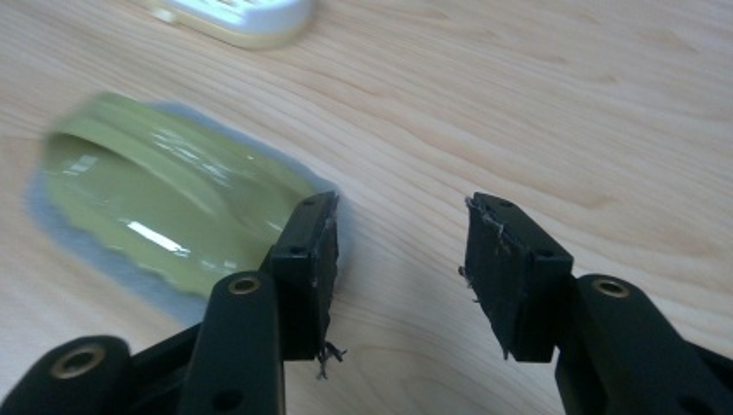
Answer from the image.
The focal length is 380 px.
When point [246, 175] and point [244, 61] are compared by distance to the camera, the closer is point [246, 175].
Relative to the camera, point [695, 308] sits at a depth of 0.165 metres.
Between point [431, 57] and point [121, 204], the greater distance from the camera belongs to point [431, 57].
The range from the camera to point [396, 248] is 0.170 metres.
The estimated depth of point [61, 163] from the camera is 0.162 metres.
